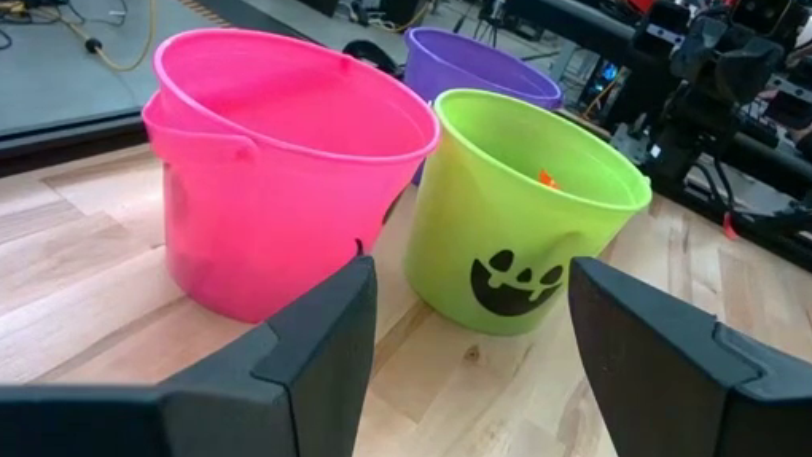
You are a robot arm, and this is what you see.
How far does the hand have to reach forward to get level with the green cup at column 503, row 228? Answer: approx. 16.0 cm
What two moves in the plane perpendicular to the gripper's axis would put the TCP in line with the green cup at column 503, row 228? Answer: 3.1 cm to the right and 6.1 cm down
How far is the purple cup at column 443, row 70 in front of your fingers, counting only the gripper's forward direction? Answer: approx. 32.0 cm
